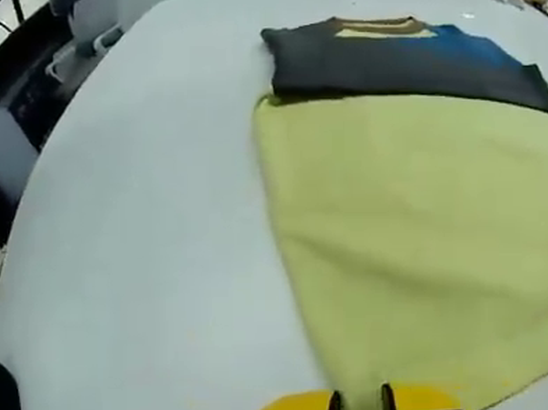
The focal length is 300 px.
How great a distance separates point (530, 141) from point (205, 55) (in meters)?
0.363

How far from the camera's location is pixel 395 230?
148 mm

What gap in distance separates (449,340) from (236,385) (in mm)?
103

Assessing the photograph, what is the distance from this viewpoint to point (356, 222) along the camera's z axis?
6.10 inches

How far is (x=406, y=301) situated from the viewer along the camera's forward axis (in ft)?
0.408

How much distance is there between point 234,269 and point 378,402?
0.314ft

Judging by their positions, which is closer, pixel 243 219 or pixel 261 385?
pixel 261 385

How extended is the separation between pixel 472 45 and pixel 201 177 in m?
0.373

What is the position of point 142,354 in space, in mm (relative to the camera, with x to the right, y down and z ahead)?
(-75, 73, 133)

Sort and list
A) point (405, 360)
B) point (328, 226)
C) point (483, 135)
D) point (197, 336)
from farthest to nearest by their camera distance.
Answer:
1. point (483, 135)
2. point (328, 226)
3. point (197, 336)
4. point (405, 360)

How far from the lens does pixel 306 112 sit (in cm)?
21.8

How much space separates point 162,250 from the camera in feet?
0.552

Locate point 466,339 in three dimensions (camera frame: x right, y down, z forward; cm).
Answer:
(8.9, 6.2, 10.7)

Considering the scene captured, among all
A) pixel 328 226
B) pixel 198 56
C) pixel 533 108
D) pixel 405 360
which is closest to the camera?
pixel 405 360

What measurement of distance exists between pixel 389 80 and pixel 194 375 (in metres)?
0.261

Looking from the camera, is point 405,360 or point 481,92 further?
point 481,92

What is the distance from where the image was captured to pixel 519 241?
12.9 centimetres

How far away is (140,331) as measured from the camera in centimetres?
14.1

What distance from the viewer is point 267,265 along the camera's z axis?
15.0cm

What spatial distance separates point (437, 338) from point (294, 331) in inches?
2.67

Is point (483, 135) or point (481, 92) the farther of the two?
point (481, 92)

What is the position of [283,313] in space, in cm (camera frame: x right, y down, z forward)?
(0.3, 5.0, 13.3)

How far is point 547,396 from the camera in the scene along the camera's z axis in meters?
0.075
